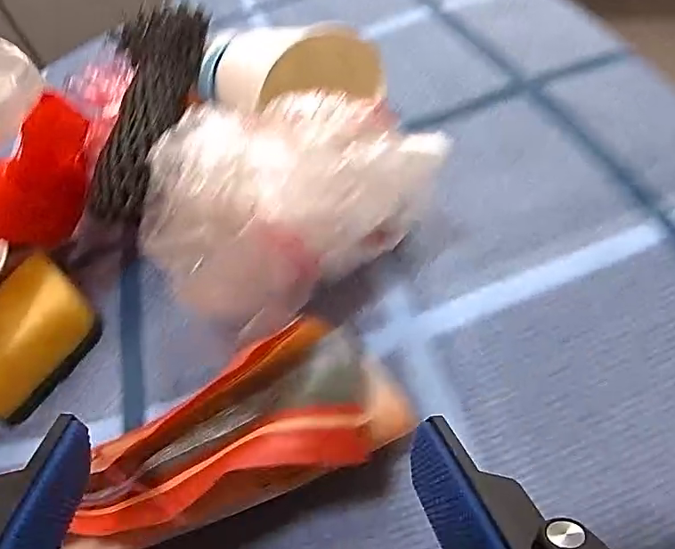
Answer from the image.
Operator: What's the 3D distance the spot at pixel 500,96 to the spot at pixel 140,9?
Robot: 1301 millimeters
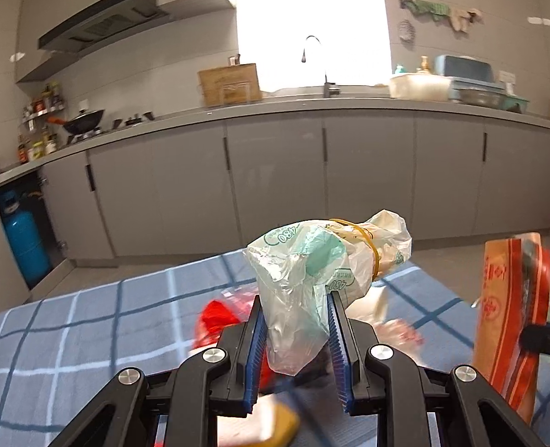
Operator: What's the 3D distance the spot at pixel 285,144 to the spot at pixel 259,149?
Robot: 118 millimeters
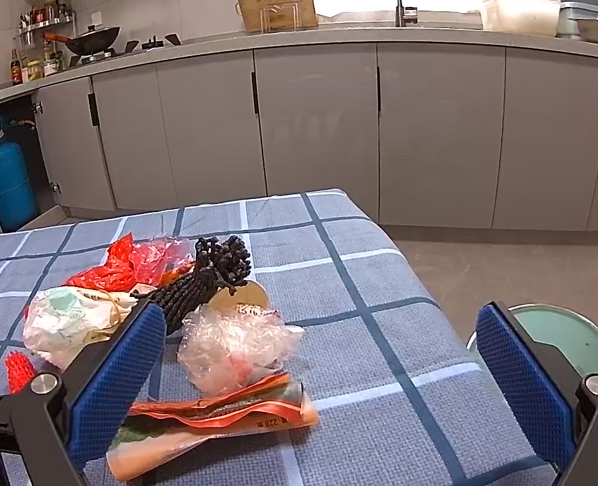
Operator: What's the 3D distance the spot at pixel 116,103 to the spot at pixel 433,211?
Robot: 1353 millimeters
